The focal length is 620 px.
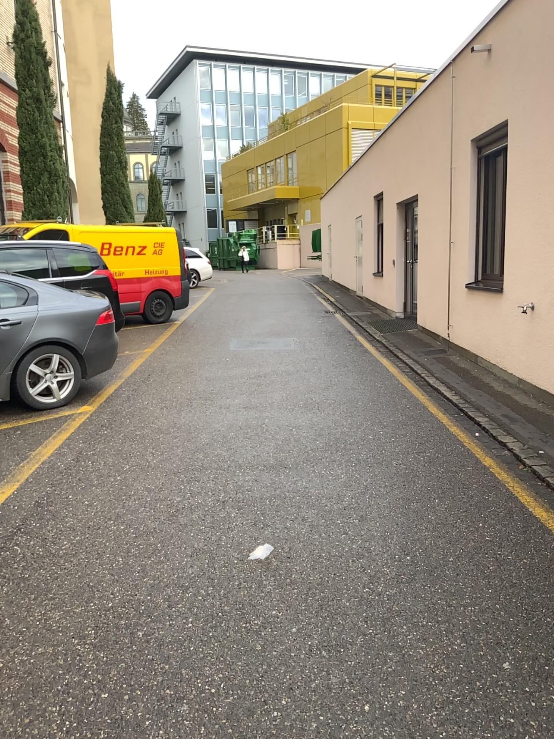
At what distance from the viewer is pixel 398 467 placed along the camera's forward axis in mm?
4281

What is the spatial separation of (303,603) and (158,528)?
104 cm

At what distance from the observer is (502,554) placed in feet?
10.2

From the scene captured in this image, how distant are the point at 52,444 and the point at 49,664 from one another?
2549 millimetres

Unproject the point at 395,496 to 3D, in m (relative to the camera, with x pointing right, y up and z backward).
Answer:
(0.74, -0.84, -3.81)

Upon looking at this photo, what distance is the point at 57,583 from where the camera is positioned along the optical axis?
9.43ft

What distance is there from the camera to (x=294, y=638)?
2467 millimetres

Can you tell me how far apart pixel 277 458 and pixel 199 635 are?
1979 millimetres

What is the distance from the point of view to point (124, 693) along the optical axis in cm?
219

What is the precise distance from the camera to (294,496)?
3.80m

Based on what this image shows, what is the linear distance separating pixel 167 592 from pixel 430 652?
3.82 feet

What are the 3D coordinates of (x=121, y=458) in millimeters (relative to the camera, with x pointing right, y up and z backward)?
(-1107, -699, -4410)

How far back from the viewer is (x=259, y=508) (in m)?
3.64

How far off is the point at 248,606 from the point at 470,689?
3.13ft

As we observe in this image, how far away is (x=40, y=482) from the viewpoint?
4.06 meters

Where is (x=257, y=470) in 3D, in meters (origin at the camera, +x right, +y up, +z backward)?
(-0.13, -0.74, -4.19)

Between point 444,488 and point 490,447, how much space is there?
0.95 metres

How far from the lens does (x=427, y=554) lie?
3.12 metres
